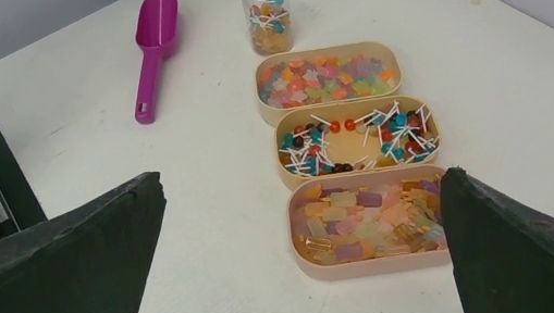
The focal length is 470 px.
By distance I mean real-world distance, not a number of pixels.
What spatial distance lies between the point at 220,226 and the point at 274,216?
62mm

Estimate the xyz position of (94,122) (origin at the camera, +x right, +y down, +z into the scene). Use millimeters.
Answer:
(-249, -48, 654)

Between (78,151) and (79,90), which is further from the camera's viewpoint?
(79,90)

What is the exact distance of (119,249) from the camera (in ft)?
0.38

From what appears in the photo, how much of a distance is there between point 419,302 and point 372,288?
4.7cm

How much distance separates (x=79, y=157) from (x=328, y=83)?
1.101 feet

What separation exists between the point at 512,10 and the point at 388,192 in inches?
15.58

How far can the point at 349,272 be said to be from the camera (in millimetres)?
469

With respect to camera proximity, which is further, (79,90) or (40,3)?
(40,3)

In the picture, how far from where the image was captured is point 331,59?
24.95 inches

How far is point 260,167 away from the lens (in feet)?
1.91

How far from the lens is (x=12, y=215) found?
58.7 cm

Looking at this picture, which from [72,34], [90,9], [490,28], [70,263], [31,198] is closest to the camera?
[70,263]

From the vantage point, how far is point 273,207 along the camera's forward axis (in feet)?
1.79

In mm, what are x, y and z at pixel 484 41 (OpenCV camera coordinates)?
(305, -168, 659)

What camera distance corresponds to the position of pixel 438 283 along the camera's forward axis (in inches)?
18.71

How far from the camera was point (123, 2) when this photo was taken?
31.63 inches

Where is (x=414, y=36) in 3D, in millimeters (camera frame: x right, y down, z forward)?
(206, -180, 682)

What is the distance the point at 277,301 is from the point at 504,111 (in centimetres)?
37.1

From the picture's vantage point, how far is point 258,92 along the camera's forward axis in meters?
0.60

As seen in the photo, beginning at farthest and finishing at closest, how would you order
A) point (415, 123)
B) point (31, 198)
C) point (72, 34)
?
point (72, 34) → point (31, 198) → point (415, 123)

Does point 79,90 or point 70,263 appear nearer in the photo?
point 70,263

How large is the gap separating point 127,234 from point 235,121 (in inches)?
20.05
